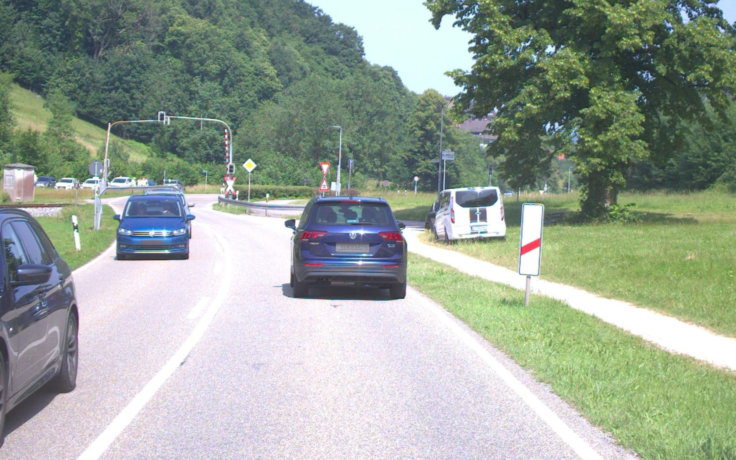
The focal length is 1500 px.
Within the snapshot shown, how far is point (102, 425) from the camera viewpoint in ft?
34.2

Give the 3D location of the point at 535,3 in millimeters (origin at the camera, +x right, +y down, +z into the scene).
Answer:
(6970, -9371, 62460)

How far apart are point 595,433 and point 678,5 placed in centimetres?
5022

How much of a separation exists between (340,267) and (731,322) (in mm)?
5755

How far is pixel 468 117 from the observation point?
210 ft

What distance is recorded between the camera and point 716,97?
67.1m

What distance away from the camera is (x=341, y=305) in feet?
74.2

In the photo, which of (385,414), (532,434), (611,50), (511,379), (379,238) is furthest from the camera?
(611,50)

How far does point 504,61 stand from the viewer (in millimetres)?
60854

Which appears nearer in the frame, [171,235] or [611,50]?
[171,235]

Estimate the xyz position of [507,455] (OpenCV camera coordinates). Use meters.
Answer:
(0.87, 1.40, 9.34)

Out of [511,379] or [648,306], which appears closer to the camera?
[511,379]

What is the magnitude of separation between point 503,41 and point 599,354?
50.5 m

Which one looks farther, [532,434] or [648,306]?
[648,306]

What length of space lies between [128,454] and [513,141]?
52.7m

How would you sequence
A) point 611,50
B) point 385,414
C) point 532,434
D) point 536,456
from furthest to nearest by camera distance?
point 611,50 > point 385,414 > point 532,434 > point 536,456

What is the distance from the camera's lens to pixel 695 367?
47.4 ft

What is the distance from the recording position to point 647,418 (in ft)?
34.7

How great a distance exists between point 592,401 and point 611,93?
47.0 metres

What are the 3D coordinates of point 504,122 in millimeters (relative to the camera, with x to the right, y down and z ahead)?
(5724, -4483, 63083)

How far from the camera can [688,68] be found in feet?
197

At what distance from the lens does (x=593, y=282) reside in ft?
97.4

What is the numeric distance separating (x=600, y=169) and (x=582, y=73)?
3909 mm
